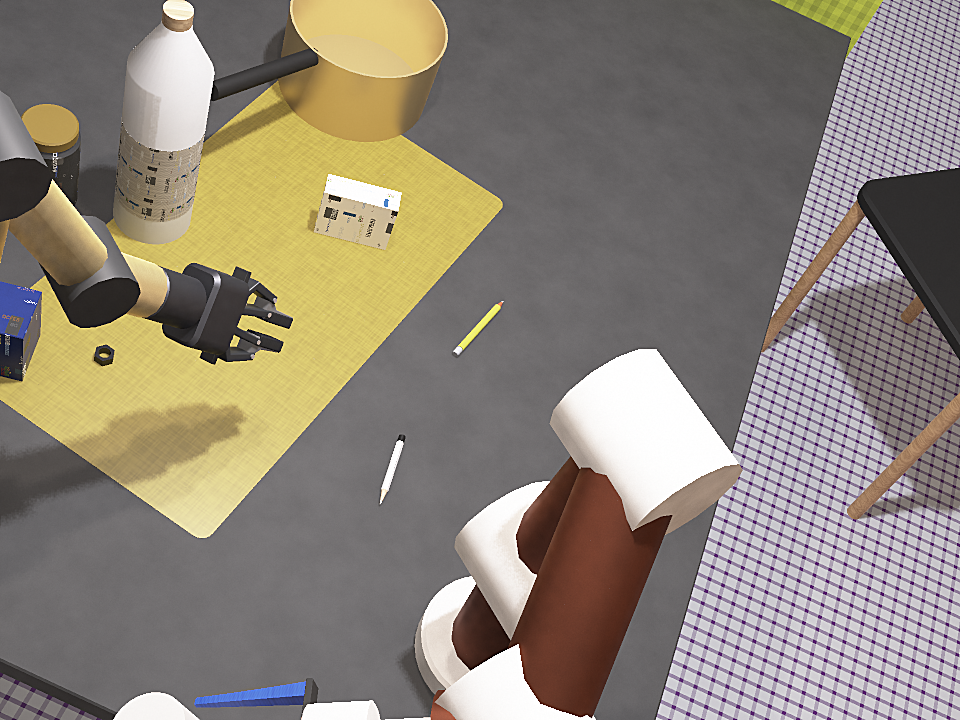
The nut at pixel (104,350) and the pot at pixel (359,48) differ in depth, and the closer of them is the nut.
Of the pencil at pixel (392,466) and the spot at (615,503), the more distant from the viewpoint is the pencil at pixel (392,466).
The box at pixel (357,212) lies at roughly 5ft from the camera.
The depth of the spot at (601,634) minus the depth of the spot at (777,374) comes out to -5ft.
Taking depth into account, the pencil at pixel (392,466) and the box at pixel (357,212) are 1ft apart.
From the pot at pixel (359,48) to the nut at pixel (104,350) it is 2ft.
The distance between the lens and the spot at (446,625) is 5ft.
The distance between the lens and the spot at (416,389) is 5ft.
